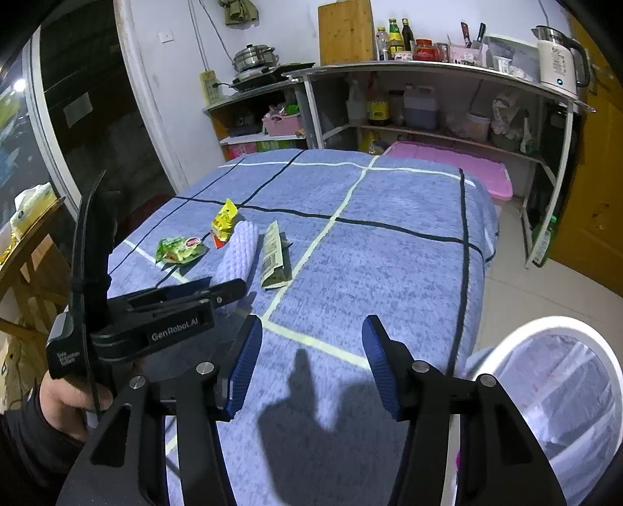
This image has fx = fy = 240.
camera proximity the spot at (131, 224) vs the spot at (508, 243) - the spot at (508, 243)
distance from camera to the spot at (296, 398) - 15 cm
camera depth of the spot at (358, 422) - 13 cm
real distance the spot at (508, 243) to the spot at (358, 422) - 115 cm
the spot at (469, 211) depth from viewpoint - 26 cm
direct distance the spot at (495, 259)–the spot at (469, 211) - 79 cm
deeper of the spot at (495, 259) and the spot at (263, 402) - the spot at (495, 259)
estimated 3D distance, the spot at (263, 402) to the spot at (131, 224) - 239 cm
